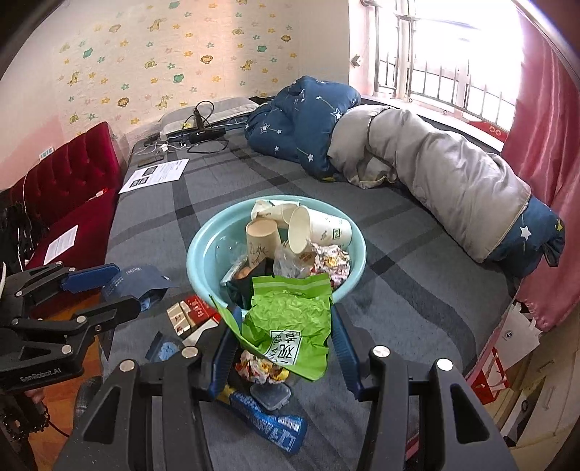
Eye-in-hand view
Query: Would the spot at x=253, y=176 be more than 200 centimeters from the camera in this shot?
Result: no
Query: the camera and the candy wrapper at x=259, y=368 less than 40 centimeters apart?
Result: yes
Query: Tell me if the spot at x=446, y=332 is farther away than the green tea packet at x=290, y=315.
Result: yes
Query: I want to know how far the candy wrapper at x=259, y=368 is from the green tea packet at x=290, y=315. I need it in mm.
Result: 160
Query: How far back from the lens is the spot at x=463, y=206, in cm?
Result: 43.0
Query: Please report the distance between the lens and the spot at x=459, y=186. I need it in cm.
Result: 44.6
